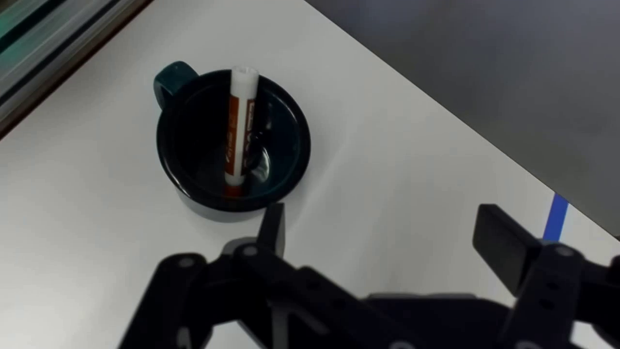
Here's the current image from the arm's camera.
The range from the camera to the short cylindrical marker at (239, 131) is 26.0 centimetres.
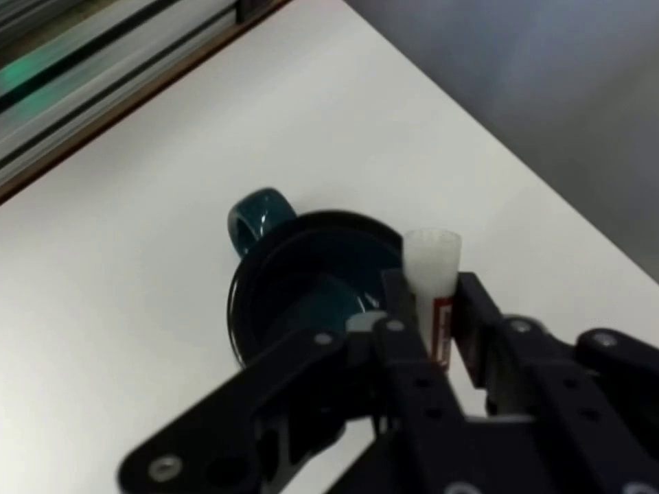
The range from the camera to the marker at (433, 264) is 16.2 centimetres.
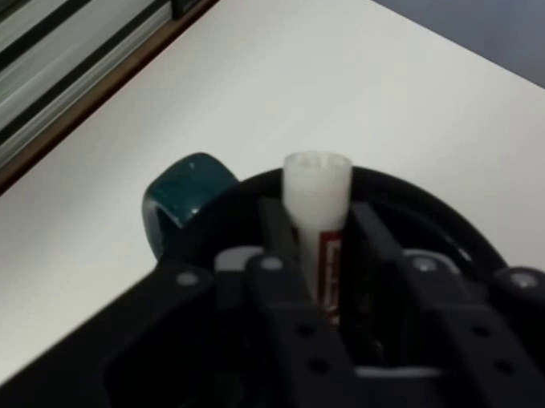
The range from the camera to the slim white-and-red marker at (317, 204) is 16.4 centimetres.
